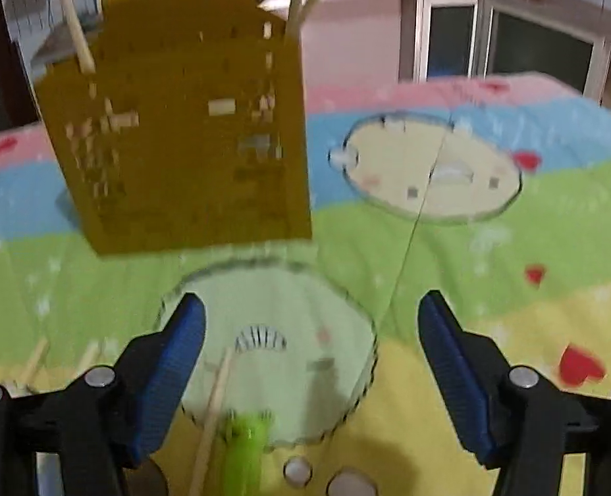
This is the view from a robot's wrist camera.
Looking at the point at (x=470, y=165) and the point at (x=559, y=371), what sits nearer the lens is the point at (x=559, y=371).
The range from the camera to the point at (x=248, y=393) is 7.3 inches.
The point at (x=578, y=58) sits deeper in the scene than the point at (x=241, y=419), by 32.2 inches.
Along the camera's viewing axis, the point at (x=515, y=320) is 7.7 inches out.
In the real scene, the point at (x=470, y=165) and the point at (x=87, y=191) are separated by 10.9 inches, point to point.
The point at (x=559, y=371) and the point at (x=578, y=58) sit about 51.2 inches from each other.
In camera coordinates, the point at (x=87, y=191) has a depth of 8.8 inches.
